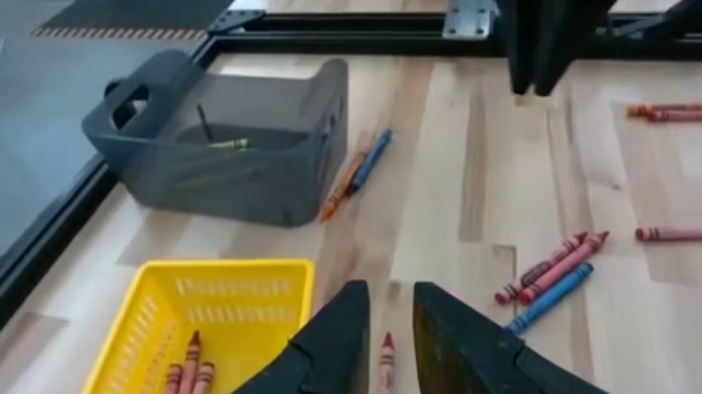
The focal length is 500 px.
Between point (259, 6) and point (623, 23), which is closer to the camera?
point (623, 23)

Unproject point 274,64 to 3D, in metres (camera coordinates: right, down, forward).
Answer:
(-0.091, -0.157, 0.595)

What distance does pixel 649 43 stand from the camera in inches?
20.30

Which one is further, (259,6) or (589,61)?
(259,6)

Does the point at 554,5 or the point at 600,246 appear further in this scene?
the point at 600,246

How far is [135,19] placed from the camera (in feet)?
9.45

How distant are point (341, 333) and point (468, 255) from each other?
30.0 cm

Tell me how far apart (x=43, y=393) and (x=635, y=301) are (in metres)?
0.39

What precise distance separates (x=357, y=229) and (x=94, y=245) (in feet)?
0.72

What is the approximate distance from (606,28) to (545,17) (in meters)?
0.31

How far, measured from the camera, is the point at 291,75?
1.885ft

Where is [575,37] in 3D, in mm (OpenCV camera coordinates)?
(126, -89, 281)

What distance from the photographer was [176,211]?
427 mm

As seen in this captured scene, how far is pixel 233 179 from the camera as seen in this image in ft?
1.23

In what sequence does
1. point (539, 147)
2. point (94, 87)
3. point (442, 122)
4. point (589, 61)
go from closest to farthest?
point (539, 147)
point (442, 122)
point (589, 61)
point (94, 87)

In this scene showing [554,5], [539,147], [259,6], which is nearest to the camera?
[554,5]

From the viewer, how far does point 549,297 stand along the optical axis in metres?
0.32

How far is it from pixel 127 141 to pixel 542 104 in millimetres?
378

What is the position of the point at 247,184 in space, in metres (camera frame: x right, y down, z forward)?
(-0.079, -0.010, 0.376)

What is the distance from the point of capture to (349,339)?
7.5cm

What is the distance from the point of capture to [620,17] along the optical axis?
55.9cm

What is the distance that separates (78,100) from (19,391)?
2307 millimetres

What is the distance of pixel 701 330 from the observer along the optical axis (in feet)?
0.99
